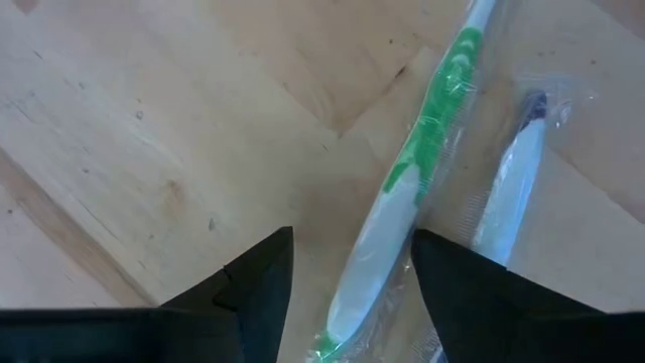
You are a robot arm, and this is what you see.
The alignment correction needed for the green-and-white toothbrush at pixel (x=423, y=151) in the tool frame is 0.8 in right and 1.2 in up.
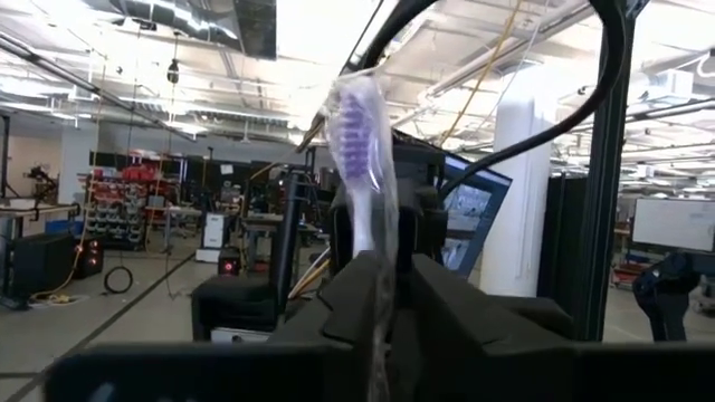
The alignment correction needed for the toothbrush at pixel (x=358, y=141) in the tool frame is 0.4 in left and 1.5 in up.
